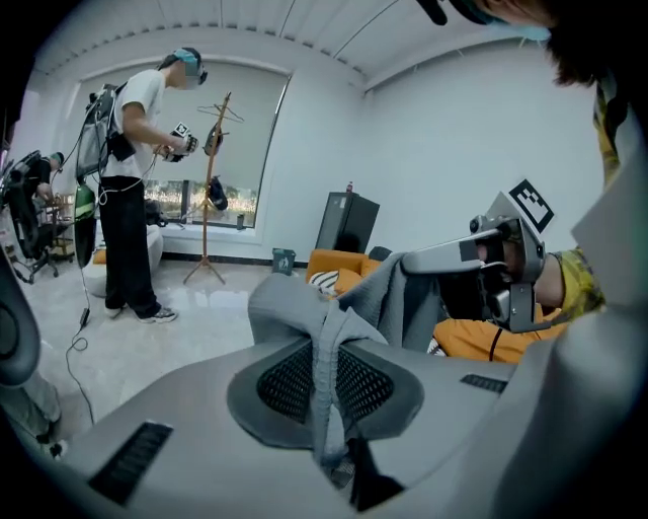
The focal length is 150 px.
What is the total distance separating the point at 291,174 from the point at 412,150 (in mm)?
1267

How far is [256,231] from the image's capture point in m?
1.70

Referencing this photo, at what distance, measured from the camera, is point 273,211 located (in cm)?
168.1

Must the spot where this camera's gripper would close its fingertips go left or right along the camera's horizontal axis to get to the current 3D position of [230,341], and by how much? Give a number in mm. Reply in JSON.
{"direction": "left", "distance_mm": 550}

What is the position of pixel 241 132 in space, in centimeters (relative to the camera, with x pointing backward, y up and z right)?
(-135.4, 150.2, -90.9)

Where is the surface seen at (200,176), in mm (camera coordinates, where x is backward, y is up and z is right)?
(-1391, 986, -1387)

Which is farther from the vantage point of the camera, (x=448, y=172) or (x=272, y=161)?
(x=272, y=161)

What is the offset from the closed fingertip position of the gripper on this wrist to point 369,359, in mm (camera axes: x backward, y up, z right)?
(38, 1, 18)

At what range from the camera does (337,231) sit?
1.37 metres

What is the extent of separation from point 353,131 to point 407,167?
1024 mm

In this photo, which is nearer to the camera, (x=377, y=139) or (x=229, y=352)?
(x=229, y=352)

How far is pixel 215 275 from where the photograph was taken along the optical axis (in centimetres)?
139.0

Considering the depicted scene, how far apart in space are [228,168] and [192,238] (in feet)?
2.98

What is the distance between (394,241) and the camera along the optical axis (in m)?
1.27

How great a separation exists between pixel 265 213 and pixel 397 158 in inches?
59.18

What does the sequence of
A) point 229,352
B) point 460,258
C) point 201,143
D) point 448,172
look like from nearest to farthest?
point 460,258
point 229,352
point 448,172
point 201,143

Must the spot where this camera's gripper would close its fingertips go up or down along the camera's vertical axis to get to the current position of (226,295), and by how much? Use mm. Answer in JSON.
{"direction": "down", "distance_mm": 239}

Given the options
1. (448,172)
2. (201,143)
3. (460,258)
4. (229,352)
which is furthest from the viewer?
(201,143)

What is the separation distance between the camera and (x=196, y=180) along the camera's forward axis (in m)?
1.39

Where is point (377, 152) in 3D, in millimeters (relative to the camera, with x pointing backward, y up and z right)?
(-1454, 1224, 648)

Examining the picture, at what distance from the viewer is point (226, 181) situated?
1.54 m

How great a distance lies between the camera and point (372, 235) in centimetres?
152.0

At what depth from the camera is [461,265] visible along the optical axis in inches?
4.35

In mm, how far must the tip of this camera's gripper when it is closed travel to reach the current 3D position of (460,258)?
133

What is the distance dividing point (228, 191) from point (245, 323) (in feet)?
5.08

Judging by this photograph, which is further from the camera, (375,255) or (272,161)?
(272,161)

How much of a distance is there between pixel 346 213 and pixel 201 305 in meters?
1.40
